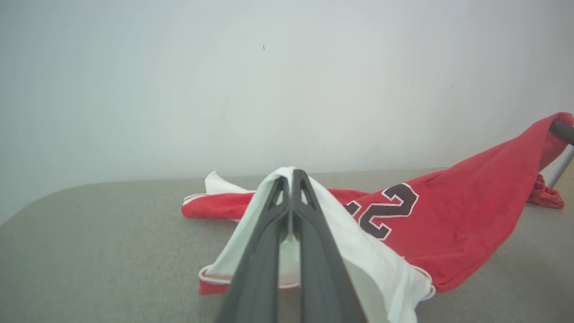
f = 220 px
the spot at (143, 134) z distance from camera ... 526 mm
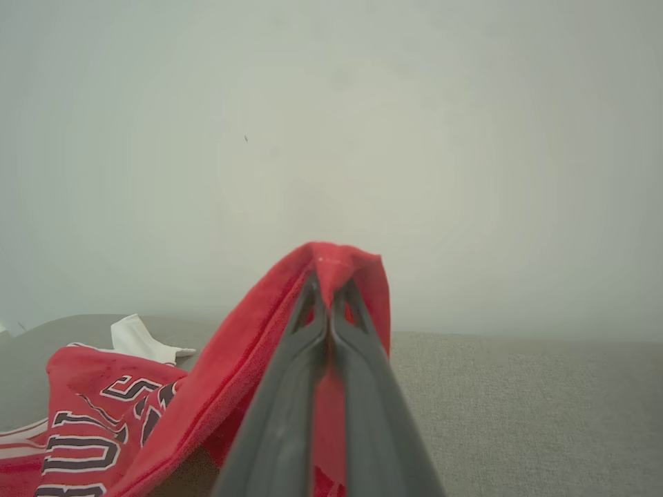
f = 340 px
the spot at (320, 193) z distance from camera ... 544 mm
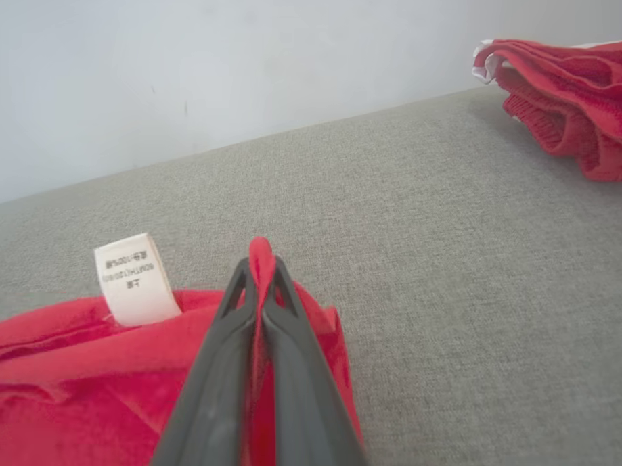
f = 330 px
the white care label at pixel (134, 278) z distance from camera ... 112 mm
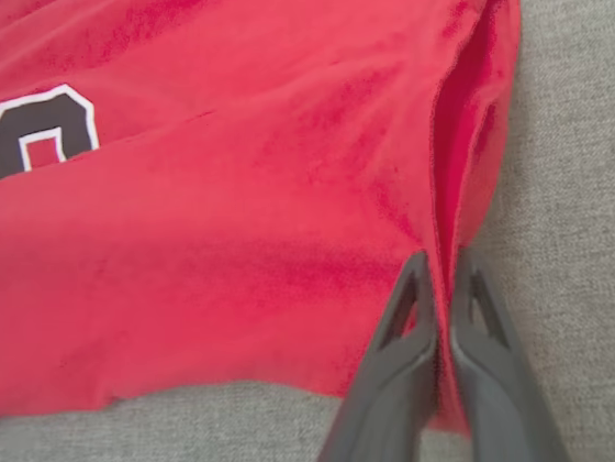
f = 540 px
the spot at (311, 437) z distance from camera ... 132 mm
